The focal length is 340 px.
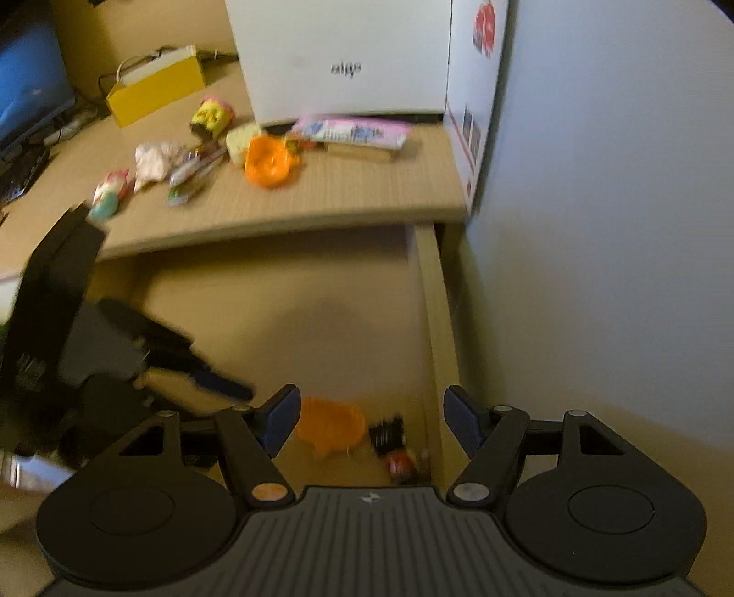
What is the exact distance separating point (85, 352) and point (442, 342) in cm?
23.4

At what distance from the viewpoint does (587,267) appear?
137 millimetres

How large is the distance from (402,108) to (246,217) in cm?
19.4

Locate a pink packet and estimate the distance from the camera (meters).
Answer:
(353, 130), 0.281 meters

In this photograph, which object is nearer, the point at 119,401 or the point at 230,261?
the point at 119,401

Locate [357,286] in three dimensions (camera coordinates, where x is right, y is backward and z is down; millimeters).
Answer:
(-15, -361, -47)

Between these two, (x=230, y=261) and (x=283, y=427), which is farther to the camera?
(x=230, y=261)

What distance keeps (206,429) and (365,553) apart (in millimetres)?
60

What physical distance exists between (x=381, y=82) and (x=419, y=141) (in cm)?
7.2

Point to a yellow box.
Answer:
[156,89]

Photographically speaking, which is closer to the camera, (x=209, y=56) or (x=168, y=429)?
(x=168, y=429)

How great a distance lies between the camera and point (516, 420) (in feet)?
0.292

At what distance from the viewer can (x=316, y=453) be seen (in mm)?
289

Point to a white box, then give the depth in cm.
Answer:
[339,55], 24.2 cm

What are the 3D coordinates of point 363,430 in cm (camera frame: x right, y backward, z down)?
(-0.8, -29.3, 8.6)

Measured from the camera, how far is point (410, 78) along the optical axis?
267 mm

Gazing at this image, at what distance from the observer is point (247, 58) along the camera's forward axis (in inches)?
9.09

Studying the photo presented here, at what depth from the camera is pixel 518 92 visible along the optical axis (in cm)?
15.5

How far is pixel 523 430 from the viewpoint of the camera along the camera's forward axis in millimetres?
84

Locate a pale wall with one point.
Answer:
(620, 184)

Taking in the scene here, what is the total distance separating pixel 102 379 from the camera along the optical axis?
12.9 centimetres
